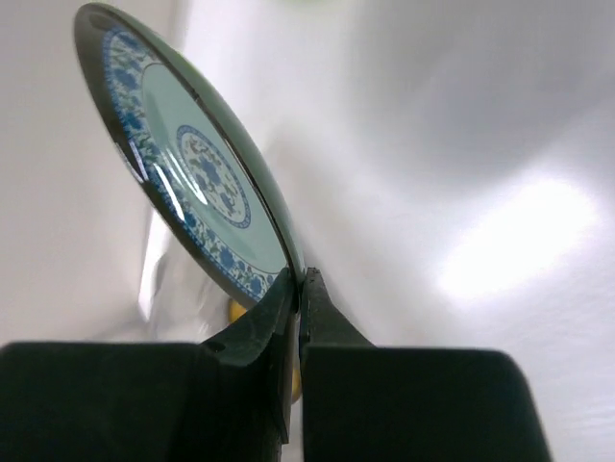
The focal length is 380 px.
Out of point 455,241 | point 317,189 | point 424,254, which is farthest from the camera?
point 317,189

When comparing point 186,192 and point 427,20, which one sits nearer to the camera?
point 186,192

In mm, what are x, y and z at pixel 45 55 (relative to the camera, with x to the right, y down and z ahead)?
(-287, -184, 396)

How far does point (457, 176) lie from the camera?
0.837ft

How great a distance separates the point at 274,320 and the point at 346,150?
25.2 centimetres

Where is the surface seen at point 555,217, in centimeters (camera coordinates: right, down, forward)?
(13.9, -0.7, 21.7)

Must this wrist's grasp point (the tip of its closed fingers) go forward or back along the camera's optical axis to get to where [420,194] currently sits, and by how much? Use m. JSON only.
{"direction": "forward", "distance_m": 0.131}

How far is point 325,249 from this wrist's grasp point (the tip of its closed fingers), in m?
0.227

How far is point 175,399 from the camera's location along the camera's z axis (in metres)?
0.031

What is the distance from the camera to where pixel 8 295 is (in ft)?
2.291

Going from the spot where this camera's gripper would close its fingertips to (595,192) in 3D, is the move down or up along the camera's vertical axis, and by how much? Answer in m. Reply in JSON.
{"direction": "up", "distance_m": 0.038}

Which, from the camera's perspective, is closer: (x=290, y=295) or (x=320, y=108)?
(x=290, y=295)

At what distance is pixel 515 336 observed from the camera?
252 millimetres

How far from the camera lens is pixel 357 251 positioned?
343 millimetres

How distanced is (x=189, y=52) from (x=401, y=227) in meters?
0.370

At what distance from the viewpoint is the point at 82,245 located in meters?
0.706

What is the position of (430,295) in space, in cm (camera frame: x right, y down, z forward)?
(9.0, 5.2, 29.5)

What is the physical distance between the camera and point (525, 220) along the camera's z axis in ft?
0.754

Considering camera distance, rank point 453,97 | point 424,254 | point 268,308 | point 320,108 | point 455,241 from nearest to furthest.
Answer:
point 268,308
point 453,97
point 455,241
point 424,254
point 320,108

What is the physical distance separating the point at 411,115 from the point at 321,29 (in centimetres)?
11.5

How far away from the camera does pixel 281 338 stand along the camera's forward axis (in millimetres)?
81

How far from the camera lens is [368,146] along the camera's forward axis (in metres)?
0.306

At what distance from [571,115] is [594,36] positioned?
0.038 metres

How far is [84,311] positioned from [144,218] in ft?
1.218

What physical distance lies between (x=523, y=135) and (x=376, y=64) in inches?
4.73

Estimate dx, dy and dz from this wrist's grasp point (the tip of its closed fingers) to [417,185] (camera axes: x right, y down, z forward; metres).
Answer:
(0.081, -0.051, 0.132)

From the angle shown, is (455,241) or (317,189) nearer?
(455,241)
